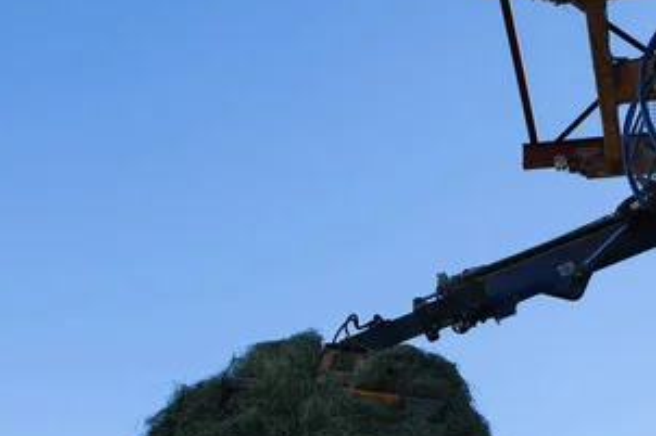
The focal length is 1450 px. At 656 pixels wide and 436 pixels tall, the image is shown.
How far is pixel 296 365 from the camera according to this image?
12.5 meters

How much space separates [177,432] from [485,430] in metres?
2.58

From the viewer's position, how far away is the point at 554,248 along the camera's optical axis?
13175 mm

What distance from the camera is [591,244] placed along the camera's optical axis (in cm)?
1297

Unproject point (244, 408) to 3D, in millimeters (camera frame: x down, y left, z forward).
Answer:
(1585, 692, 12040)

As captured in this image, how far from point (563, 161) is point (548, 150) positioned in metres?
0.20

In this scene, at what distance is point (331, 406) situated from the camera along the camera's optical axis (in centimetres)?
1174

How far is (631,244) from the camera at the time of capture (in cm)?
1249

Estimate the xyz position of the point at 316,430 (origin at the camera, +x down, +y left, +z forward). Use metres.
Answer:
(1.71, 0.10, 11.62)

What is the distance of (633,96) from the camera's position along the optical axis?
42.7 ft

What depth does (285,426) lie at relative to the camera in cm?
1175

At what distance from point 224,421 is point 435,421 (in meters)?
1.73

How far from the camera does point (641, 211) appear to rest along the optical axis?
1214cm

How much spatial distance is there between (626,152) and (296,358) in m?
3.35

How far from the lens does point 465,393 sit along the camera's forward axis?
40.4ft

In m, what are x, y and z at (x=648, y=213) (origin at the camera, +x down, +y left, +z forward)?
(-0.04, -2.72, 12.21)
